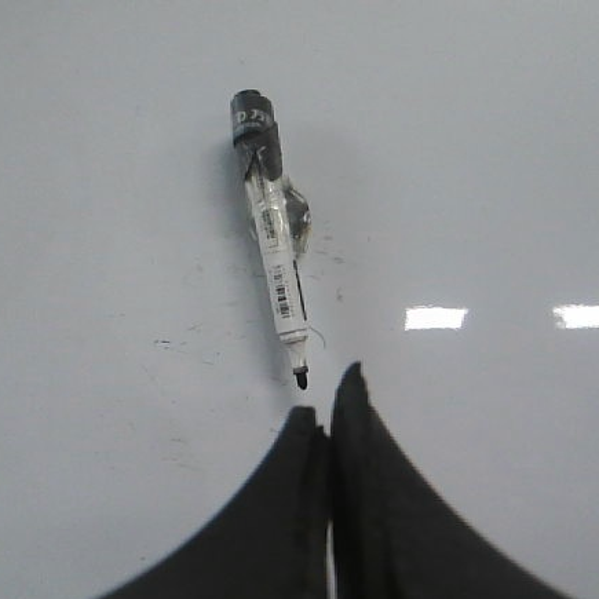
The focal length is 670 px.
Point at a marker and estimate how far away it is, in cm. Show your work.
Position in the image: (281, 212)
Edges: (251, 90), (307, 336)
Size in the image = sqrt((307 - 251)**2 + (336 - 90)**2) = 252 px
Physical size ~ 11.5 cm
Depth = focal length * physical size / size in the image = 670 * 11.5 / 252 = 30.6 cm
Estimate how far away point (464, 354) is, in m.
0.32
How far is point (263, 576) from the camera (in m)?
0.07
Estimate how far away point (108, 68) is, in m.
0.34
